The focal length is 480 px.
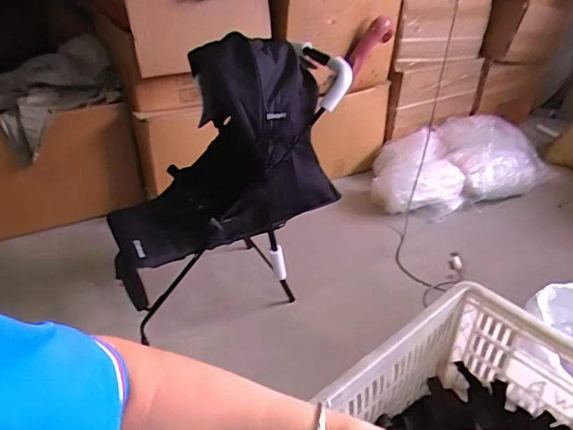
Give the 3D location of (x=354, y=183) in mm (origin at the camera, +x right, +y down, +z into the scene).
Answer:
(240, -112, 1705)

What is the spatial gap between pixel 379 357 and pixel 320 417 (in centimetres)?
27.6

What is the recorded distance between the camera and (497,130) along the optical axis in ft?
5.991

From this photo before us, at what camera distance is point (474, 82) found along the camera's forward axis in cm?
196.4

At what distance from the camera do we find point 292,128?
111.2 centimetres

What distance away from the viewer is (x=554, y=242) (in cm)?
160.5

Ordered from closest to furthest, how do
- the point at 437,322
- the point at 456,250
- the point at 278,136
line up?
the point at 437,322, the point at 278,136, the point at 456,250

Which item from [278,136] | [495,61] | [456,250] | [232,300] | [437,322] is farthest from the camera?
[495,61]

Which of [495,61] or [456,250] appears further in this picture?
[495,61]

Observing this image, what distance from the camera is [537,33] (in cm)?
203.3

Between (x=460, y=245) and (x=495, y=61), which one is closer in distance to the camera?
(x=460, y=245)

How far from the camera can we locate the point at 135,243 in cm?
120.2

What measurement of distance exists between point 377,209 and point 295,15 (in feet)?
2.251

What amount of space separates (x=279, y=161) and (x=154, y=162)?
0.427 metres

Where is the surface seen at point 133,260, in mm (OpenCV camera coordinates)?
(-399, 117, 1257)

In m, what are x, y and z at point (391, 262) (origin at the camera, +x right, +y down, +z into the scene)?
(0.342, 0.156, 1.573)

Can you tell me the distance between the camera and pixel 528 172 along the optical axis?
1863 millimetres

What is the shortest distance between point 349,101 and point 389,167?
327 millimetres

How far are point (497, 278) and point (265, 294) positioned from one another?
0.744 m

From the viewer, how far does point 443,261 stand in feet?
5.337

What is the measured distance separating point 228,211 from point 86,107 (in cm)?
42.5

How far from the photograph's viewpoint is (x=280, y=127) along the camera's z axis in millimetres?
1091

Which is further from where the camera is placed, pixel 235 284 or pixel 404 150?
pixel 404 150
